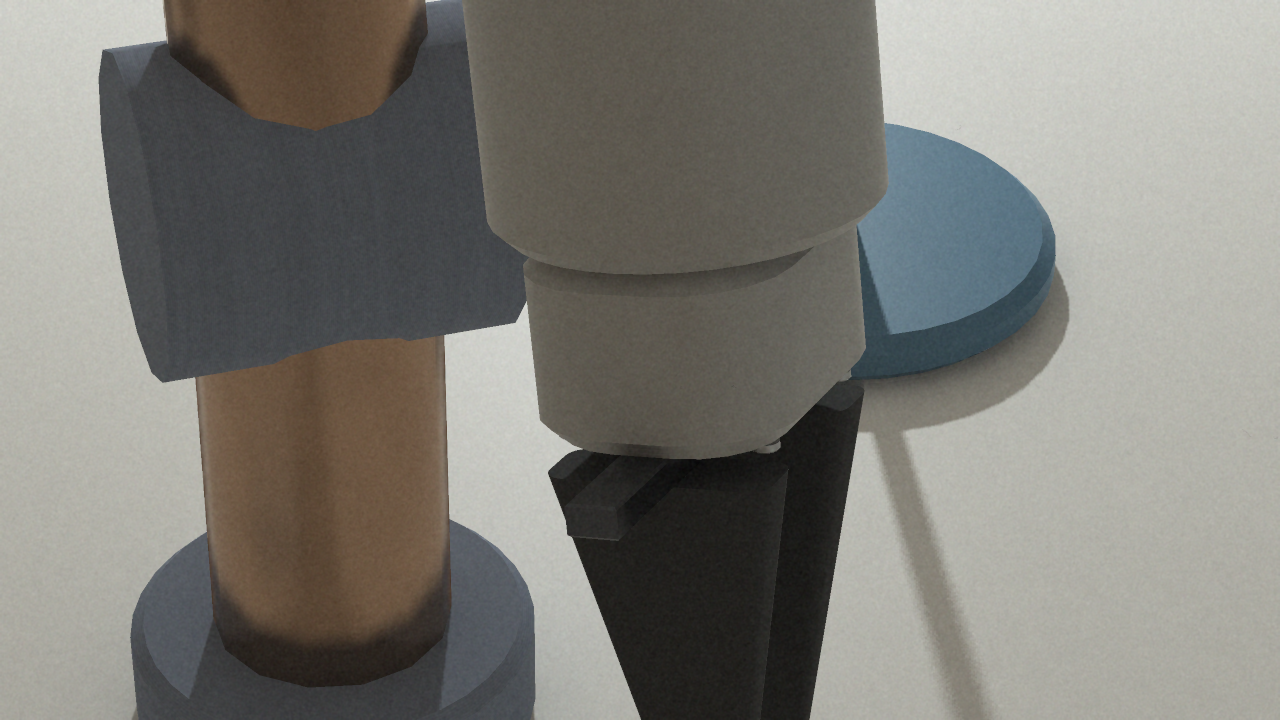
**Question:** What's the extra depth of the point at (108, 221) beyond the point at (486, 315) (centimetres)?
**Answer:** 32.3 centimeters

**Question:** What's the extra depth of the point at (934, 165) beyond the point at (389, 673) (centimetres)?
**Answer:** 26.1 centimeters

**Question:** How far is the point at (369, 633) from the point at (486, 315) (centimetres)?
**Answer:** 10.9 centimeters

**Question:** If I'm looking through this camera, how far away is the point at (417, 643) (centimetres)?
**Answer:** 104.8 centimeters

